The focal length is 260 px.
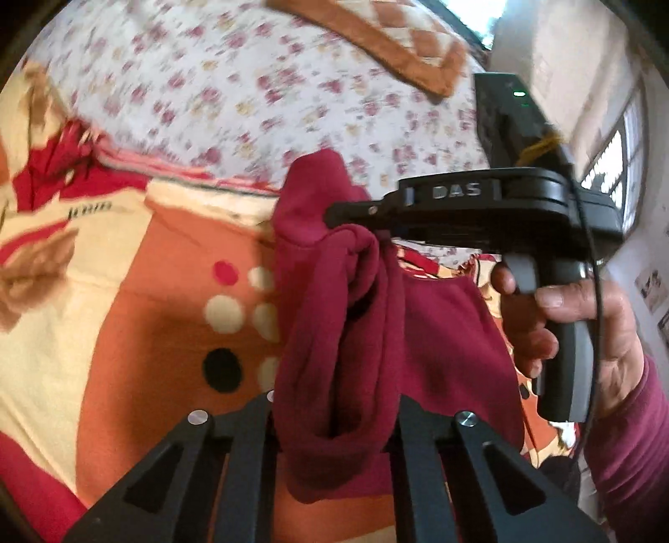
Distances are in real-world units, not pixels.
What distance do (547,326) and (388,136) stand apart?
395 mm

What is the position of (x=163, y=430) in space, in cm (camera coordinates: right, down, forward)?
(-9.2, 8.0, 9.7)

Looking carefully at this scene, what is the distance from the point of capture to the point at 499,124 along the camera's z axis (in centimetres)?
9.2

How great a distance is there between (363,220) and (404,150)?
1.161ft

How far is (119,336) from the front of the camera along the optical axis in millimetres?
116

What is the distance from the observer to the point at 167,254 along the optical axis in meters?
0.19

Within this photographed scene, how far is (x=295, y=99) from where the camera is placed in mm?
302

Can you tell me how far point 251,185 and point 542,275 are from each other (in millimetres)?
335

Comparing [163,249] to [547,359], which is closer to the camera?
[547,359]

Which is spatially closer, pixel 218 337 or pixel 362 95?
pixel 218 337

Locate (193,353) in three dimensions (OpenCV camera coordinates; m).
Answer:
(-0.090, 0.047, 0.142)

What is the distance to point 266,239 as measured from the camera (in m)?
0.29

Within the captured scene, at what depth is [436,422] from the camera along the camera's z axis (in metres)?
0.07

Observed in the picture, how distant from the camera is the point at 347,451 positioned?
0.217 ft

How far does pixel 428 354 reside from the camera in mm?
233

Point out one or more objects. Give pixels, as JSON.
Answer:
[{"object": "window", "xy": [627, 158]}, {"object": "brown checked pillow", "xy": [388, 45]}, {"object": "small maroon fleece garment", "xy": [334, 317]}]

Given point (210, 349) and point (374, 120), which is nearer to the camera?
point (210, 349)

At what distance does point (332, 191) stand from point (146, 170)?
257mm
